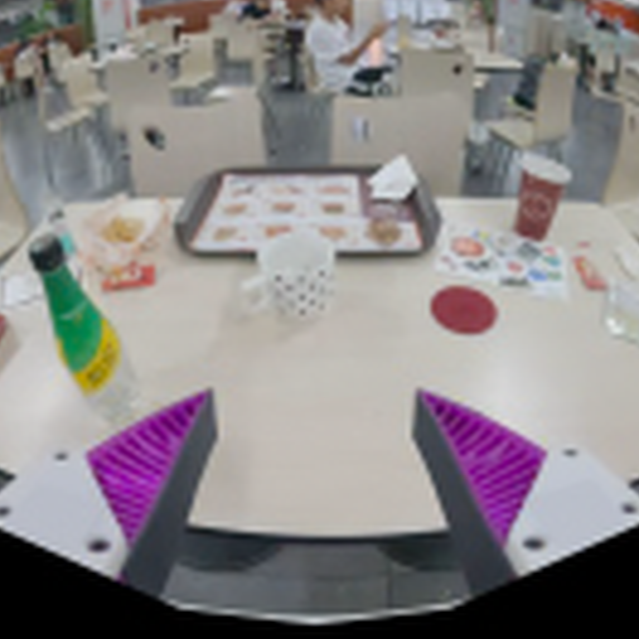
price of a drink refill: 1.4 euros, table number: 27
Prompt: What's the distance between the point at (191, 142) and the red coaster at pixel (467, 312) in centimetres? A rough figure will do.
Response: around 75 centimetres

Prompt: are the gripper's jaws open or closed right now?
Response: open

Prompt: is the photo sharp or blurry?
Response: pretty blurry

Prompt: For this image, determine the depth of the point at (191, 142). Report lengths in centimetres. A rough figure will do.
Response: around 91 centimetres

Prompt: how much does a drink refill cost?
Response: 1.4 euros

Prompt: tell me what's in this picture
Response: a two-fingered gripper faces a pale table in a canteen-like room, with a spotted white mug, a tray, a green and yellow bottle, a red-brown cup and some packets on it.

